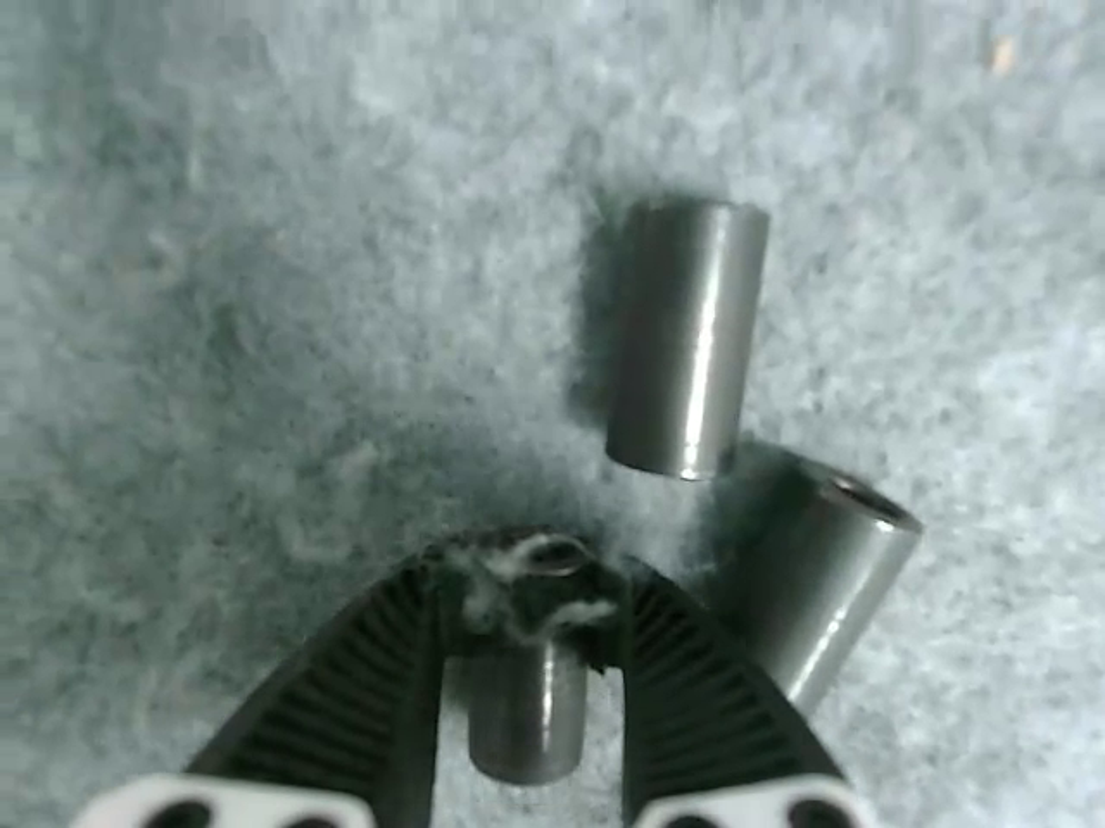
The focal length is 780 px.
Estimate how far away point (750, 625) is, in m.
0.11
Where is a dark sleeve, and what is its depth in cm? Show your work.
Pixel: (524, 708)
Edges: (524, 647), (524, 785)
Size in pixels = 785 - 647 = 138 px
Actual size ≈ 1.9 cm
Depth = focal length · actual size / size in pixels = 780 · 1.9 / 138 = 10.7 cm
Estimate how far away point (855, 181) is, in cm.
10.5
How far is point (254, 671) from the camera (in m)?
0.13
